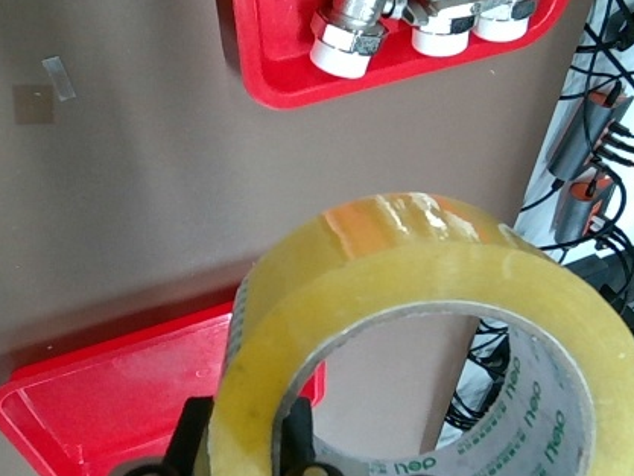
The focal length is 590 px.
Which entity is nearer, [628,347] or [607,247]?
[628,347]

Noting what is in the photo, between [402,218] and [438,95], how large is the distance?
0.379m

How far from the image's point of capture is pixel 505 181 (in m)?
0.635

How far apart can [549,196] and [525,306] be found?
1.955 ft

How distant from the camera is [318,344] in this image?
0.460 feet

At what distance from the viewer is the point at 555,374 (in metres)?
0.166

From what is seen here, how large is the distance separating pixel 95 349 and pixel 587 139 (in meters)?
0.536

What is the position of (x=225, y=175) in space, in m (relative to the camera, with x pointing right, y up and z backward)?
(-0.075, 0.051, -0.477)

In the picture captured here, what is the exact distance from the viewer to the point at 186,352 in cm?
60.7

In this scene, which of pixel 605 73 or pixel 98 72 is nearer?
pixel 98 72

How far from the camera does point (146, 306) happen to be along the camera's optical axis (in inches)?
21.81

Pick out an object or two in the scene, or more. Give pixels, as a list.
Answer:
- tape [432, 323]

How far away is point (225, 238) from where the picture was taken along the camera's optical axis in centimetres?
52.9

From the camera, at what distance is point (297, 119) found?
18.29 inches

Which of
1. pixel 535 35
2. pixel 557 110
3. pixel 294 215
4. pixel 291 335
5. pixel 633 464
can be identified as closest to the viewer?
pixel 291 335

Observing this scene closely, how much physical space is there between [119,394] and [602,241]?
62.0 centimetres

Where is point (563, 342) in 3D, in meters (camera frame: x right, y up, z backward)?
(0.059, -0.025, -0.146)

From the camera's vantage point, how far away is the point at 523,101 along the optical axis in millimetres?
554
